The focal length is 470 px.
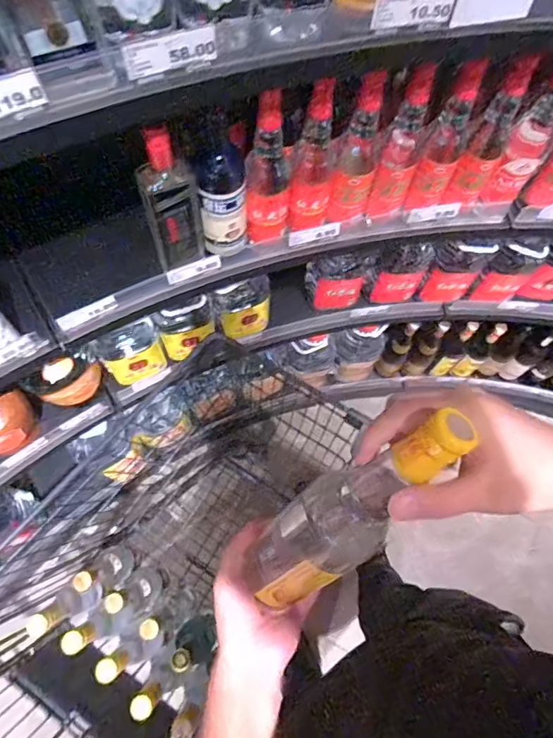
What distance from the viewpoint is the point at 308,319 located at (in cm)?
108.4

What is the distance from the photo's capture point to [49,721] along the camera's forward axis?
0.660 meters

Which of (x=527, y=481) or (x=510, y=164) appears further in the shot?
(x=510, y=164)

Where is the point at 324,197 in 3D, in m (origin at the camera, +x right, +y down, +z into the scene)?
(0.075, -0.270, 0.731)

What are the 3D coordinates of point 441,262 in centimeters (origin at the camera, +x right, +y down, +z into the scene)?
(35.6, -23.0, 100.2)

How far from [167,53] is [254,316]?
589mm

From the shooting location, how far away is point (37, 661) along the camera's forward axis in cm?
72.9

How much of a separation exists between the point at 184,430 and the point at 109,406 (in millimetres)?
210

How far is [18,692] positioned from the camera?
0.669 m

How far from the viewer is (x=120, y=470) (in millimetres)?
1196

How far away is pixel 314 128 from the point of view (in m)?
0.636

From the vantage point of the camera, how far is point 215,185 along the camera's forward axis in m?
0.646

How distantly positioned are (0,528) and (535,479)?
1.182 m

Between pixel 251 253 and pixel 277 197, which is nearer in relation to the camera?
pixel 277 197

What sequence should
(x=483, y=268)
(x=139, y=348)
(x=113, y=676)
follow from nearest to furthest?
(x=113, y=676)
(x=139, y=348)
(x=483, y=268)

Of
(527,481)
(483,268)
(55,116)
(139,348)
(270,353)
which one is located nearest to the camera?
(527,481)

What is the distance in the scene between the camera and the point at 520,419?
29.4 centimetres

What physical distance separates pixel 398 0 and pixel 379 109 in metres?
0.151

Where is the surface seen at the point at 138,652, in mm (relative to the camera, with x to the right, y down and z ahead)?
(-234, 482, 790)

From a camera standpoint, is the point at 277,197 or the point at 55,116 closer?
the point at 55,116

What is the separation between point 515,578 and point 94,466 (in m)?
1.221

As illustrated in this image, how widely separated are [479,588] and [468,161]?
3.979 feet

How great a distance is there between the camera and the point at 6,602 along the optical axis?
44.42 inches
